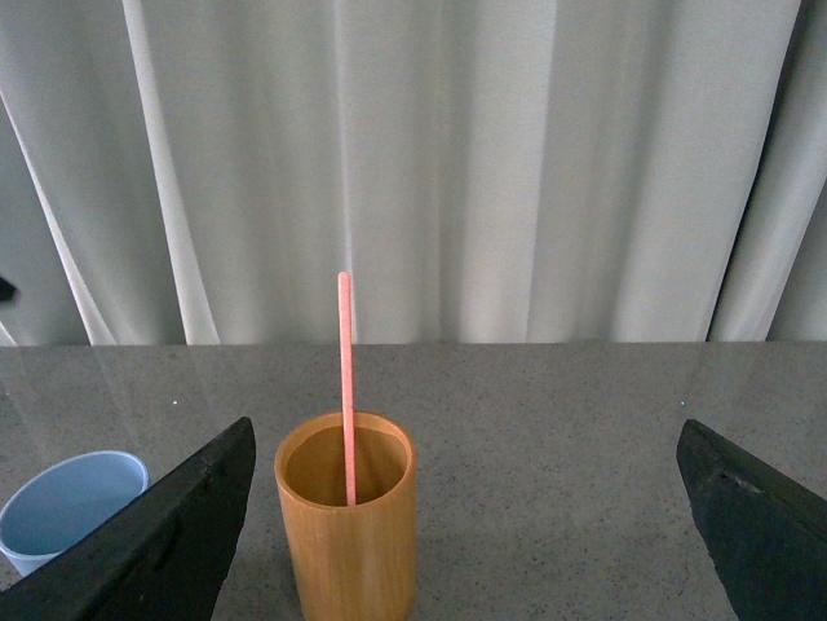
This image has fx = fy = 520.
<question>Is the cup near x=352, y=553 within a radius of 40 centimeters around the gripper fingertips?</question>
<answer>yes</answer>
